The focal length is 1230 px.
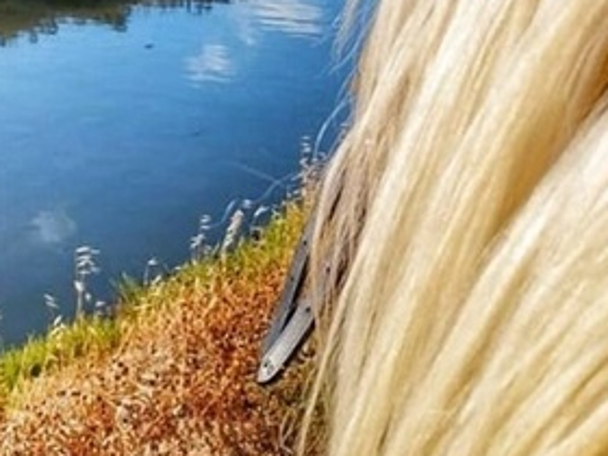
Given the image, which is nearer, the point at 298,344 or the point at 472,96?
the point at 472,96

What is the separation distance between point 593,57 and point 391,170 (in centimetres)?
16

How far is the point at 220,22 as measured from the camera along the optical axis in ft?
45.0

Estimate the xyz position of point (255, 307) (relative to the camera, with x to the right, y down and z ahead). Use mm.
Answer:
(-184, 290, 4637)

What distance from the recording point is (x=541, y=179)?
2.31ft

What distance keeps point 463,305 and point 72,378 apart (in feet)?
13.3

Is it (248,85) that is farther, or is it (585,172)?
(248,85)

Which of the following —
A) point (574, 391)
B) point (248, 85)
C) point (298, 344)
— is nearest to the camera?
point (574, 391)

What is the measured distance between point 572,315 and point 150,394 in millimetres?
3415

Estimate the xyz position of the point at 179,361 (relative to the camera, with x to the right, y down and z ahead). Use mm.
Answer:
(-426, 449, 4243)

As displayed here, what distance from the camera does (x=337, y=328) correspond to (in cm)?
114

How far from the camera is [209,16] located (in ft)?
46.0

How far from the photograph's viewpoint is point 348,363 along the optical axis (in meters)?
0.87

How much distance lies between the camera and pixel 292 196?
25.3 feet

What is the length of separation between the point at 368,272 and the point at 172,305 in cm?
438

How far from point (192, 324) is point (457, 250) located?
12.9 ft

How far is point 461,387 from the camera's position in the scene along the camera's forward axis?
716mm

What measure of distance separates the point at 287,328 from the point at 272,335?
62 mm

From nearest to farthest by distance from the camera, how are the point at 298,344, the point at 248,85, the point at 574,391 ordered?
the point at 574,391, the point at 298,344, the point at 248,85

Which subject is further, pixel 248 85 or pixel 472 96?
pixel 248 85

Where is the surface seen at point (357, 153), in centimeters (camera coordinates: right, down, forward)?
(4, -6, 101)

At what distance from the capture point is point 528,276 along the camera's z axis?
683mm

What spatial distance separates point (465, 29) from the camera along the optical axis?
29.4 inches
